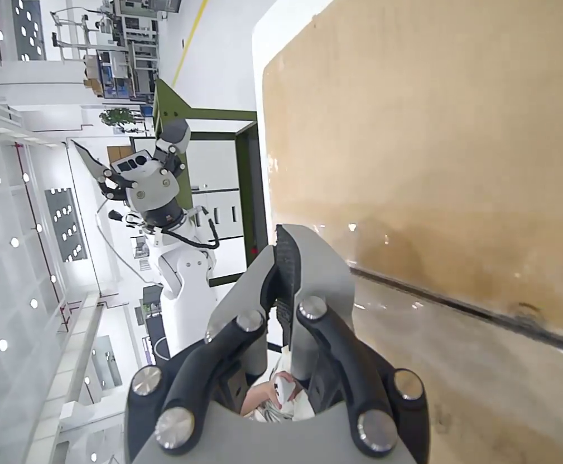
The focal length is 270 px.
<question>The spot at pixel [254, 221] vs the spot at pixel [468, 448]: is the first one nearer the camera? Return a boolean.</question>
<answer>false</answer>
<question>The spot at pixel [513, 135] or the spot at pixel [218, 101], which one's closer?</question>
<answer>the spot at pixel [513, 135]</answer>
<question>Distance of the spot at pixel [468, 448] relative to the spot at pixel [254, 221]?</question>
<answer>approximately 112.7 cm</answer>
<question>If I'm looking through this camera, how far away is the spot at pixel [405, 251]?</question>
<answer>approximately 9.9 cm</answer>
